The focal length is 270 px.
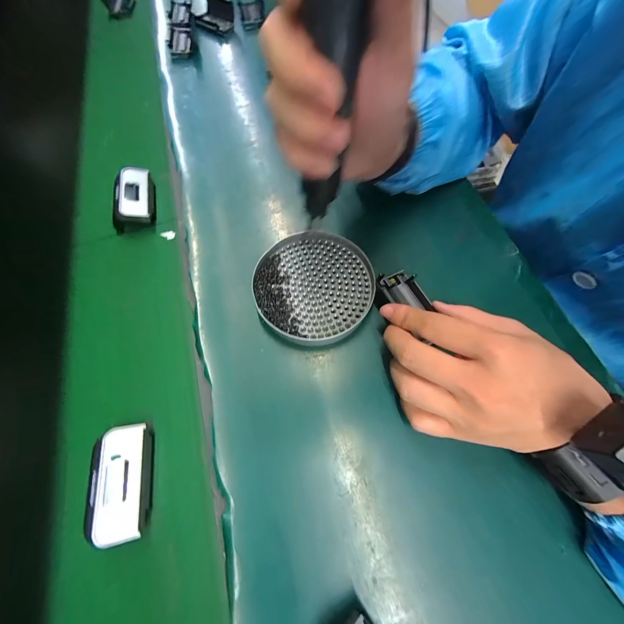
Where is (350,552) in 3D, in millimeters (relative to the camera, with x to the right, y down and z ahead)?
(28, 172, 192)

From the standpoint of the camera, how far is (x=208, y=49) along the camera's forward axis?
45.4 cm

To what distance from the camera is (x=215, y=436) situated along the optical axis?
0.218 m

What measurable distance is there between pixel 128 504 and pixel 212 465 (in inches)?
2.46

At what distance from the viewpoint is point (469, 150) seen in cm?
29.8

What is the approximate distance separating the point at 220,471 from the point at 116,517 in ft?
0.245

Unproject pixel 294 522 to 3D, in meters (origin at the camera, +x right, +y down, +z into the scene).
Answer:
(-0.013, 0.156, 0.198)

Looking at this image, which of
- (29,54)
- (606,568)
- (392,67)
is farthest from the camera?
(29,54)

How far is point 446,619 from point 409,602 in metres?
0.026

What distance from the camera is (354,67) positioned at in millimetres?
154

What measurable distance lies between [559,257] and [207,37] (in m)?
0.625

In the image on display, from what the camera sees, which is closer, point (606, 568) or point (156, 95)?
point (606, 568)

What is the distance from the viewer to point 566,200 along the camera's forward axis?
0.247 meters

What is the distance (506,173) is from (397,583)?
1.393ft

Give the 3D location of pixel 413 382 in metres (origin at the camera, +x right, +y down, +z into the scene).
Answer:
(0.073, 0.051, 0.193)

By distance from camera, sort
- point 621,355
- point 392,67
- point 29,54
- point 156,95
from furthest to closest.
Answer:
1. point 29,54
2. point 156,95
3. point 621,355
4. point 392,67

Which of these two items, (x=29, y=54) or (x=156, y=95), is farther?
(x=29, y=54)

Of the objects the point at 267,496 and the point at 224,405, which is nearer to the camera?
the point at 267,496

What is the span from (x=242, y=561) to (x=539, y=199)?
0.418m

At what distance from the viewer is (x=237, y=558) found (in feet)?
0.621

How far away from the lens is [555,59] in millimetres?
230

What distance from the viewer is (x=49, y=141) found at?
0.755 metres

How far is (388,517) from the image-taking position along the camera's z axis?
0.197 metres
